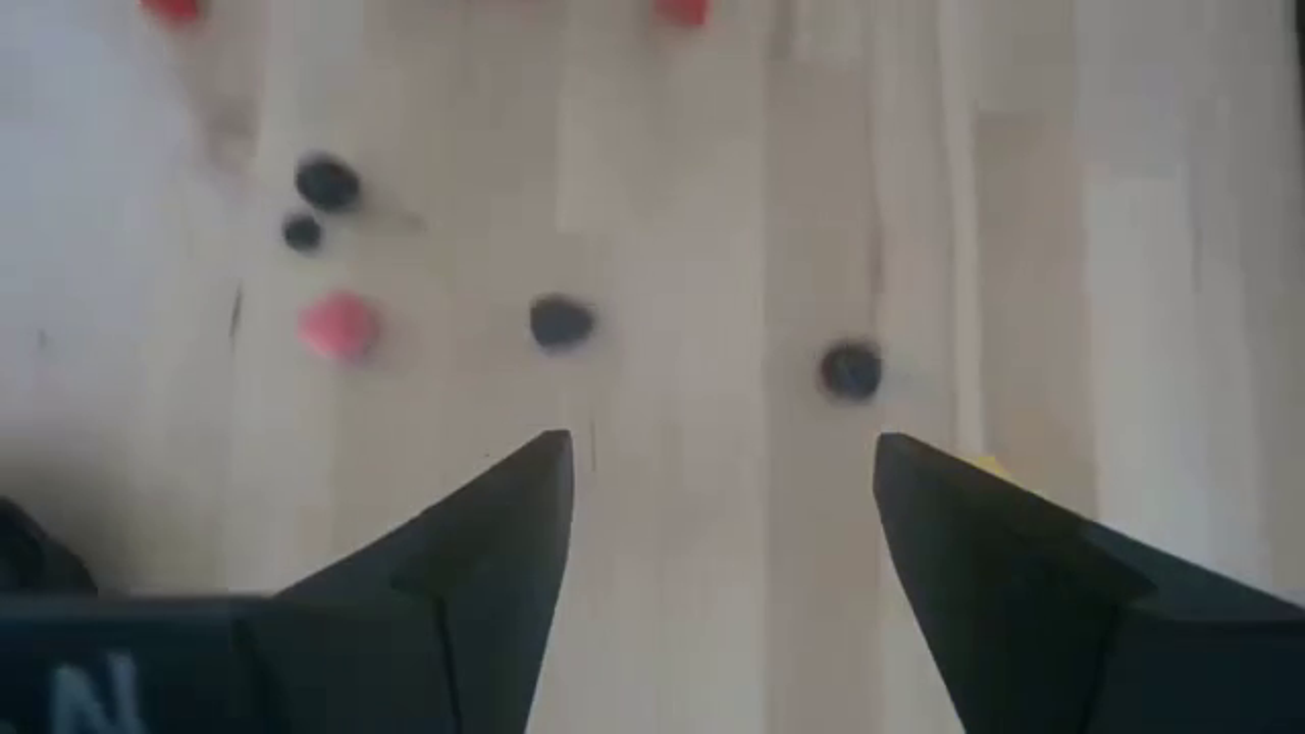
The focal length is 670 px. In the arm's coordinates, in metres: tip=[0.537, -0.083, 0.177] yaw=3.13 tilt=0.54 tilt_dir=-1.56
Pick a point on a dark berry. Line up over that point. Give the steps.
Dark berry: at (851, 368)
Where the gripper would land: (685, 485)
Offset right in the picture ~ 0.066 m
Offset up in the picture ~ 0.047 m
Picture right, in the arm's axes = (cos(yaw), sin(yaw)) = (cos(3.13), sin(3.13)) = (-1.000, 0.012)
Picture up, in the arm's axes = (-sin(yaw), cos(yaw)) = (-0.012, -1.000)
Move = offset right * picture right + offset up * picture up = 0.066 * (-1.000, 0.012) + 0.047 * (-0.012, -1.000) = (-0.067, -0.046) m
New position = tip + move = (0.537, -0.083) + (-0.067, -0.046) = (0.470, -0.129) m
Length of the move = sqrt((-0.067)**2 + (-0.046)**2) = 0.081 m
Lined up to begin with (within 0.02 m)? 0.081 >= 0.02, so no
